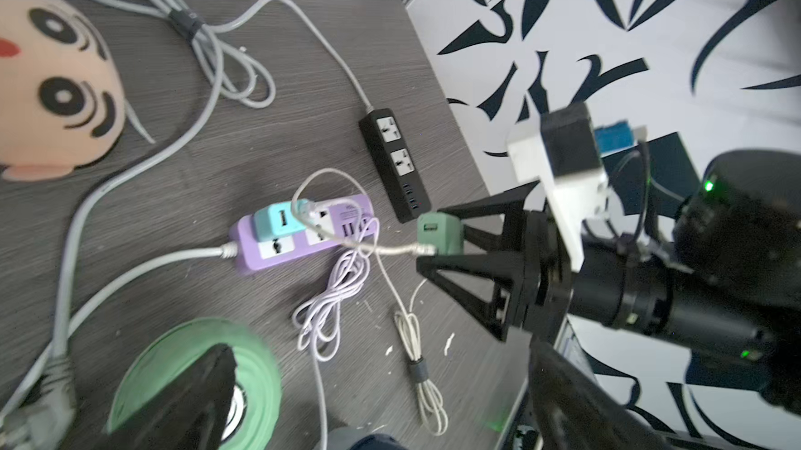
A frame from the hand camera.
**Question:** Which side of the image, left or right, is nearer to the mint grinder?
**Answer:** left

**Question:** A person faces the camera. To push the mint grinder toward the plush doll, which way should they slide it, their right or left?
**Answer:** right

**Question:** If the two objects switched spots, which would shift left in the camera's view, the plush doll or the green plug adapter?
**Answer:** the green plug adapter

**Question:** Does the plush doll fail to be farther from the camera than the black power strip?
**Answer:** yes

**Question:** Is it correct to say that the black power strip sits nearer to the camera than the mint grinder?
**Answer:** no

